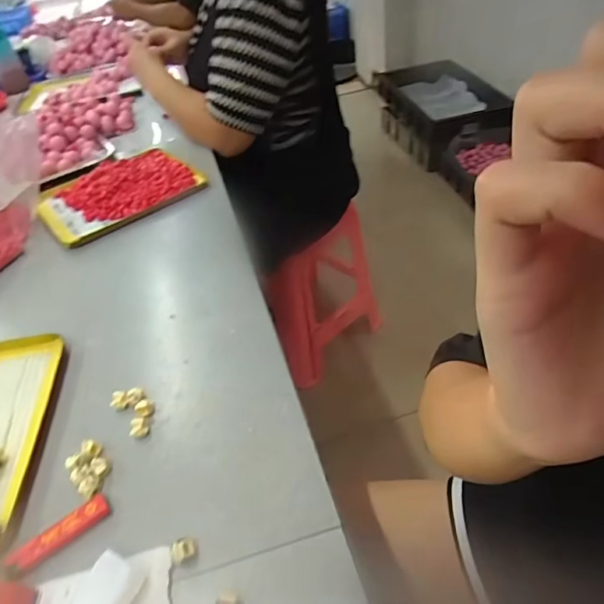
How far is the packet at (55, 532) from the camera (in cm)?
35.4
